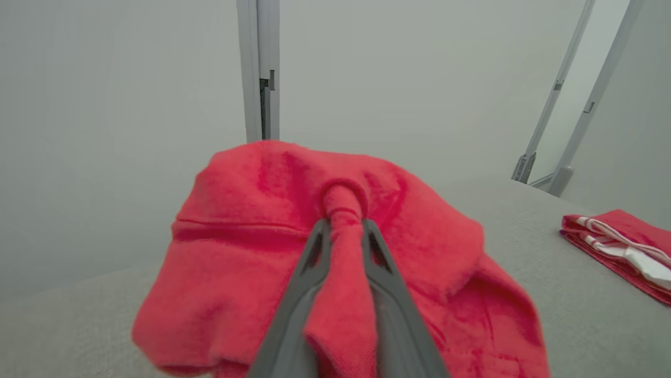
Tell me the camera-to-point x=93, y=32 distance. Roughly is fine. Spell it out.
three hundred ninety-seven millimetres
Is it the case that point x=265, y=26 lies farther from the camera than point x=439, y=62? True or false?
false
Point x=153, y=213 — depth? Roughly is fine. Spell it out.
five hundred nineteen millimetres
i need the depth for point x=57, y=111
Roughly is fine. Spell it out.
four hundred six millimetres
